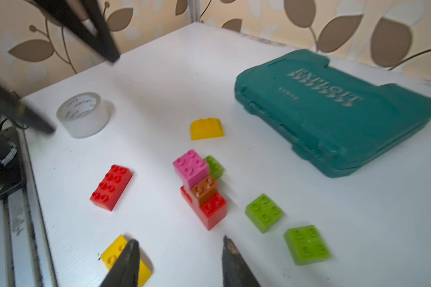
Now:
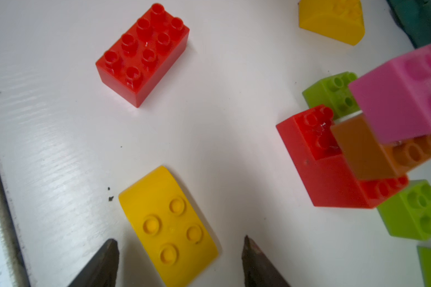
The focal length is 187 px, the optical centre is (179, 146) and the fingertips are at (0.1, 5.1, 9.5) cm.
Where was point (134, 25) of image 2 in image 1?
[104, 177]
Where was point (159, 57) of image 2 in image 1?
[115, 186]
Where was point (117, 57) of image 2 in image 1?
[97, 193]
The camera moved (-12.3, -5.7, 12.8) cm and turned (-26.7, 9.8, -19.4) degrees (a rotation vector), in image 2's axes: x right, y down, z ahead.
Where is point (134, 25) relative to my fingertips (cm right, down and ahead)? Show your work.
Match in image 1: (104, 177)
Lens distortion: small
Corrected for the turn = (104, 177) rotated by (26.7, -9.8, 19.4) degrees = (66, 50)
Disparity in x = 66 - 134 = -68 px
Pixels from centre = 66 - 179 = -113 px
Depth = (focal length * move right - pixels from centre * move ahead) / disparity = (187 * (-12.3) - (-113) * 12.8) / (-68) = (-2300.1 - (-1446.4)) / (-68) = -853.7 / (-68) = 12.6 cm
Right of the camera: about -3.1 cm
Down from the camera: about -7.7 cm
Offset = (right, down, depth) - fingertips = (-3.1, -7.7, 12.6) - (0.1, 5.1, 9.5) = (-3.2, -12.8, 3.1) cm
If I closed now, would that point be between the fingertips? no
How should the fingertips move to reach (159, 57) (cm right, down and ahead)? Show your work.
Match in image 1: (115, 186)
Lens distortion: small
Corrected for the turn = (115, 186) rotated by (26.7, -9.8, 19.4) degrees = (78, 65)
Disparity in x = 78 - 159 = -81 px
Pixels from centre = 78 - 179 = -101 px
Depth = (focal length * move right - pixels from centre * move ahead) / disparity = (187 * (-12.3) - (-101) * 12.8) / (-81) = (-2300.1 - (-1292.8)) / (-81) = -1007.3 / (-81) = 12.4 cm
Right of the camera: about -1.4 cm
Down from the camera: about -5.6 cm
Offset = (right, down, depth) - fingertips = (-1.4, -5.6, 12.4) - (0.1, 5.1, 9.5) = (-1.5, -10.7, 2.9) cm
If I closed now, would that point be between the fingertips? no
